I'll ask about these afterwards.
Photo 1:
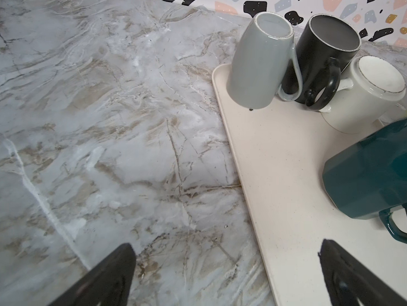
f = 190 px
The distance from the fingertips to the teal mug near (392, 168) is 17.4 cm.
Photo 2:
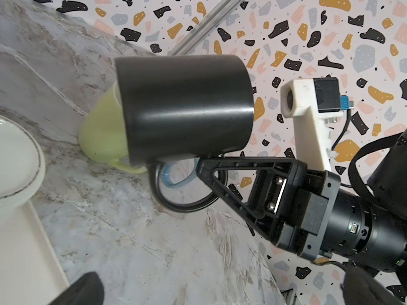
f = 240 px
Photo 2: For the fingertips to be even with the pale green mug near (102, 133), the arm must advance 22.0 cm.
